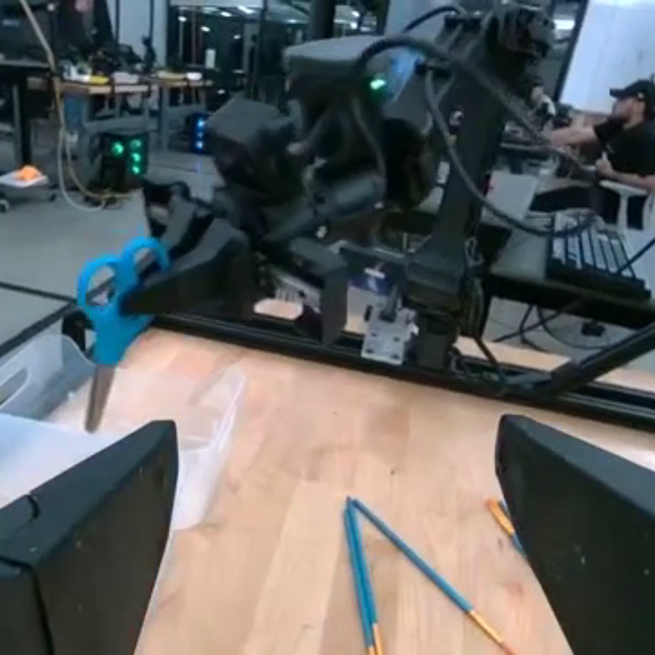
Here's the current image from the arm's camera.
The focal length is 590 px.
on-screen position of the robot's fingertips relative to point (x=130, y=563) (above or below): above
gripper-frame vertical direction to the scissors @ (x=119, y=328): down
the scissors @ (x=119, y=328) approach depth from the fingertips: 22.0 centimeters
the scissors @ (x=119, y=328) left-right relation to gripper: left
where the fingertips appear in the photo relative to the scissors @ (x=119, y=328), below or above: below
